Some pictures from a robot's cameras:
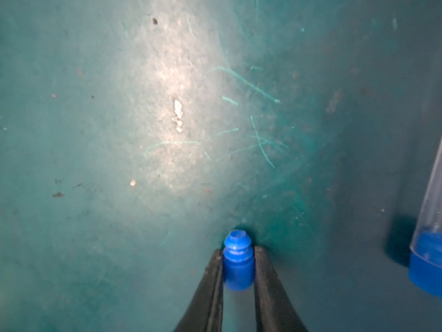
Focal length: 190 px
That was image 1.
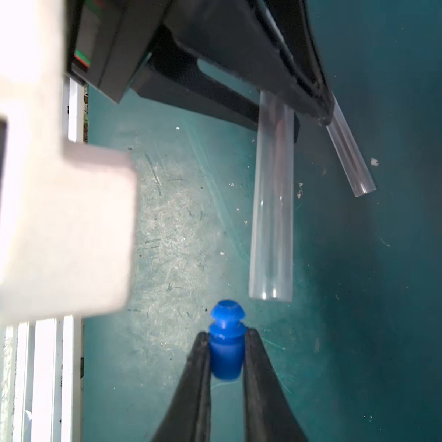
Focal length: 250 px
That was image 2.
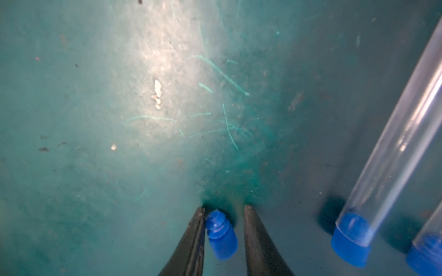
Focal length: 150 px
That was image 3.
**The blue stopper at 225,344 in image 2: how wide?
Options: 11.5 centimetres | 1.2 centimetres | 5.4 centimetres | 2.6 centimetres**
1.2 centimetres

